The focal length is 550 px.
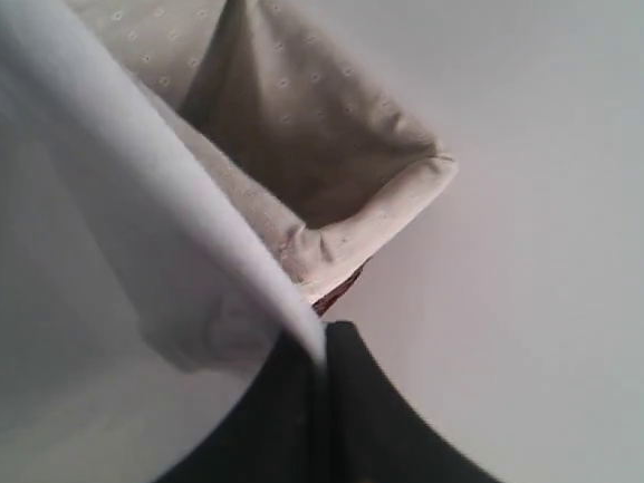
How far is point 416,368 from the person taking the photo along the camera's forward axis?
616 millimetres

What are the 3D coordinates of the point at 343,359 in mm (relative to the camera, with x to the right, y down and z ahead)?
(4, 21, 99)

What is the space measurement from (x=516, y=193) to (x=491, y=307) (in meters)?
0.12

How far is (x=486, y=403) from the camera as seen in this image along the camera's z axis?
583 millimetres

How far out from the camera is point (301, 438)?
78mm

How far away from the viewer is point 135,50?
478 mm

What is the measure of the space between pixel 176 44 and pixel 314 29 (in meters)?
0.13

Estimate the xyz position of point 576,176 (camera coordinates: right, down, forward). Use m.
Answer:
(0.203, -0.052, 0.444)

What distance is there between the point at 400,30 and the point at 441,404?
39.5 cm

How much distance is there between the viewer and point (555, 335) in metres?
0.51

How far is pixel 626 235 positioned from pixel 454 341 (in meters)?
0.20

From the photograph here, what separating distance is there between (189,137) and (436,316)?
1.160ft

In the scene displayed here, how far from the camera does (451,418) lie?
62.0cm

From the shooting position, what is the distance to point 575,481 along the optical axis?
56.3 centimetres

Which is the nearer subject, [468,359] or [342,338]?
[342,338]

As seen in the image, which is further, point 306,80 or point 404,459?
point 306,80

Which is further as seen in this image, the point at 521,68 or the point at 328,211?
the point at 328,211

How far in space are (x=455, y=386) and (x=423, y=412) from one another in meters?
0.07

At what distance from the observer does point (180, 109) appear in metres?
0.57

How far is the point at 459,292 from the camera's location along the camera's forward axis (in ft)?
1.78

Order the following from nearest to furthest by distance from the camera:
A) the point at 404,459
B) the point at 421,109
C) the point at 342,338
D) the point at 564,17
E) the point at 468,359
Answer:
the point at 404,459, the point at 342,338, the point at 564,17, the point at 421,109, the point at 468,359

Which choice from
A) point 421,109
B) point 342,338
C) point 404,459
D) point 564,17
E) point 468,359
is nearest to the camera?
point 404,459

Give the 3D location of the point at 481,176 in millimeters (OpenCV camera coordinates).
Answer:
(140, -57, 483)
